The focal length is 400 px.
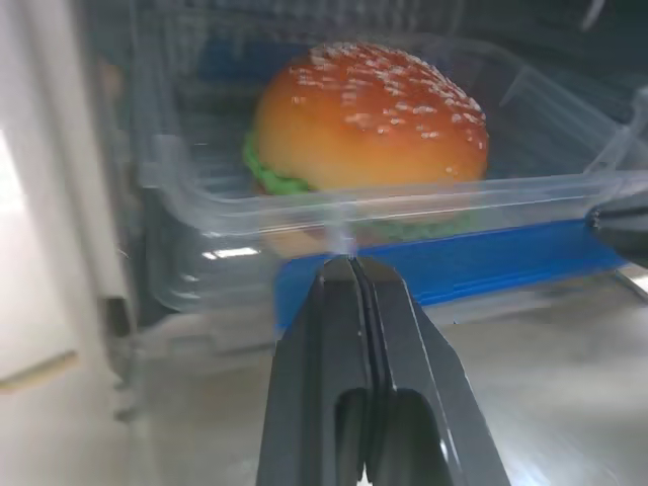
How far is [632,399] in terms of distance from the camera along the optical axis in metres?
0.176

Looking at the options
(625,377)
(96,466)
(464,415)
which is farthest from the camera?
(625,377)

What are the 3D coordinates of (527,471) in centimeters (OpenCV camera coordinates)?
(7.6, 8.5, 14.7)

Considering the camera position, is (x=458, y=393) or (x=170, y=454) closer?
(x=458, y=393)

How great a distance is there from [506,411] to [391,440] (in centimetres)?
12.8

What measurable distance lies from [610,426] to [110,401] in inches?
7.80

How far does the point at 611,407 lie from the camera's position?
0.563 ft

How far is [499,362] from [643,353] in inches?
3.16

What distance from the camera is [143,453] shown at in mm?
131

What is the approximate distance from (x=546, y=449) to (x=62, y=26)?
0.645ft

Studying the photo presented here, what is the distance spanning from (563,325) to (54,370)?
22.4 cm

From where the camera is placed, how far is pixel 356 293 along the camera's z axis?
7.4 centimetres

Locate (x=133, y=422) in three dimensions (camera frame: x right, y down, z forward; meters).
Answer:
(-0.066, 0.062, 0.137)

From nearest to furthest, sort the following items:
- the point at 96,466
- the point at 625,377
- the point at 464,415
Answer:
the point at 464,415
the point at 96,466
the point at 625,377

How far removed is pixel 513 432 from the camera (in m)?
0.158

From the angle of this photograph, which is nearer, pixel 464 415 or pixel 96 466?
pixel 464 415

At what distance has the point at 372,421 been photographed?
0.062 meters

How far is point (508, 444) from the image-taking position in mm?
153

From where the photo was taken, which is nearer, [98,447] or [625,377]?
[98,447]

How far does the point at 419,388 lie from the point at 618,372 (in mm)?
182

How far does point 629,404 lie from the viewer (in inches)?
6.85

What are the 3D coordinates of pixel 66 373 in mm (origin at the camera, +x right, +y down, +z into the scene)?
(-95, 48, 146)

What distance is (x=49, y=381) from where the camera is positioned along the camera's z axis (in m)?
0.144
